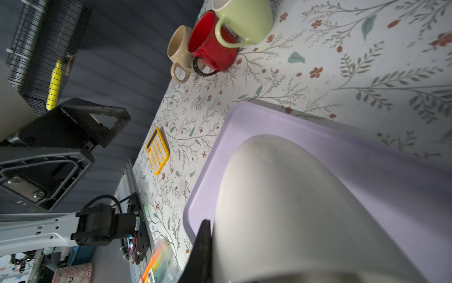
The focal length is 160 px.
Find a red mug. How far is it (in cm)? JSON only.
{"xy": [217, 56], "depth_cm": 34.3}
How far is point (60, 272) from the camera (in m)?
0.600
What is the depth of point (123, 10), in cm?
52.0
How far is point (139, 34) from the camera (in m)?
0.567
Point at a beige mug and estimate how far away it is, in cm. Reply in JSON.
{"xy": [179, 55], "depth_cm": 40.1}
